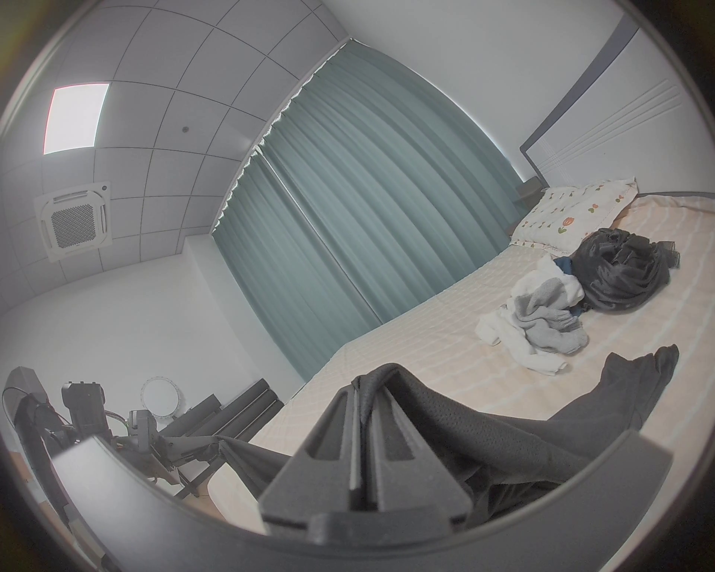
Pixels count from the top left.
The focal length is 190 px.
[request] How far is point (359, 302) from point (266, 315)?
A. 327 cm B. 149 cm
[reply] B
[request] In terms of depth, which comes first from the camera: point (359, 302) or point (223, 316)?
A. point (359, 302) B. point (223, 316)
[reply] A
[request] the camera and point (508, 211) more than 60 cm apart?
A. Yes B. No
[reply] A
[request] Compute the depth of point (266, 315) in camera coordinates.
A. 412 cm B. 159 cm C. 99 cm D. 256 cm
[reply] D
[request] What is the depth value of point (344, 218)?
A. 331 cm B. 48 cm C. 174 cm D. 91 cm
[reply] C
[request] How much distance separates the camera from point (515, 384)?
A. 242 cm B. 120 cm C. 59 cm D. 29 cm
[reply] D
[request] What's the camera's distance to point (312, 197)?
A. 82 cm B. 37 cm C. 17 cm D. 180 cm
[reply] D
[request] If you measured straight from point (223, 316) to point (508, 211) with a ruler, what would you get?
A. 183 cm B. 335 cm
[reply] B
